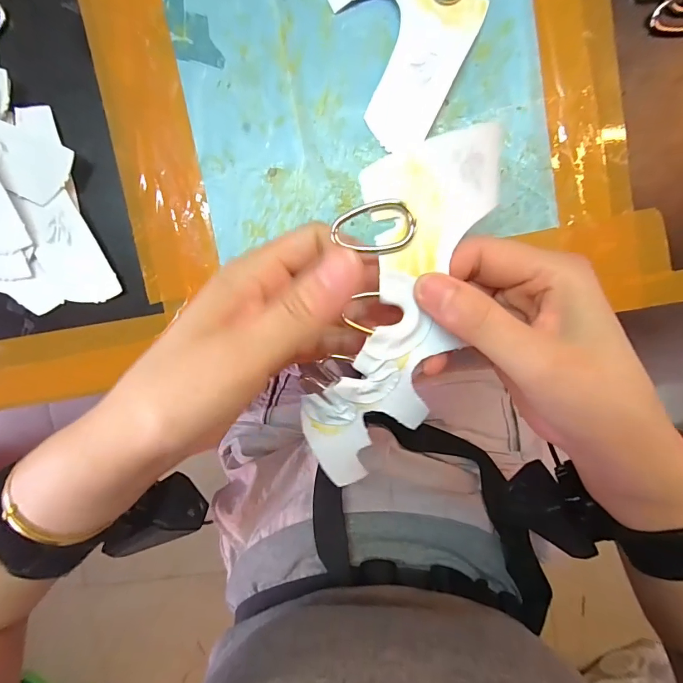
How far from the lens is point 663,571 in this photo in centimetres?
21.0

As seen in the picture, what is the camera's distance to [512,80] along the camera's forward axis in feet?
0.76

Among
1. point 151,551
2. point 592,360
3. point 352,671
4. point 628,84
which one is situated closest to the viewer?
point 592,360

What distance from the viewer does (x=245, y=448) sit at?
0.42m

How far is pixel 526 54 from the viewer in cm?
23.0

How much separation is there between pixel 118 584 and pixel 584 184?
4.592ft

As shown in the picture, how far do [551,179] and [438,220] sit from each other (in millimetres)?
114

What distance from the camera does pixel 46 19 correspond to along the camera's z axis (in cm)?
25.0

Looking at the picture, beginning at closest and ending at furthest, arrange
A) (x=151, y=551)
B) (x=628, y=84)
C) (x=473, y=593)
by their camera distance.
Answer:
(x=628, y=84) < (x=473, y=593) < (x=151, y=551)

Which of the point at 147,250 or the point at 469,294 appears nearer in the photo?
the point at 469,294

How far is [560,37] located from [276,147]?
17.1cm

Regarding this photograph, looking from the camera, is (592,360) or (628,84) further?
(628,84)

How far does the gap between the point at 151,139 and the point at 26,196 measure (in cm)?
8.3

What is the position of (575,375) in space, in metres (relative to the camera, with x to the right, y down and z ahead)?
(0.086, 0.013, 0.150)

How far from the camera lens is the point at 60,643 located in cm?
102.3

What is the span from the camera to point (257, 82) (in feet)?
0.80

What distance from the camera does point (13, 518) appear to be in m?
0.18

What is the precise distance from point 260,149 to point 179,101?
5.7 centimetres

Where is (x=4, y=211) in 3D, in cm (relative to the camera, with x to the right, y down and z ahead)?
(-20.0, -7.7, 24.3)

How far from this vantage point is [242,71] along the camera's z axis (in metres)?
0.24

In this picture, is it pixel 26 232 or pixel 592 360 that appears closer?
pixel 592 360

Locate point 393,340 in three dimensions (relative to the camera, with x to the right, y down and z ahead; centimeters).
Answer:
(2.2, -0.1, 17.6)

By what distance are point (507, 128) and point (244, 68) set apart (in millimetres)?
158
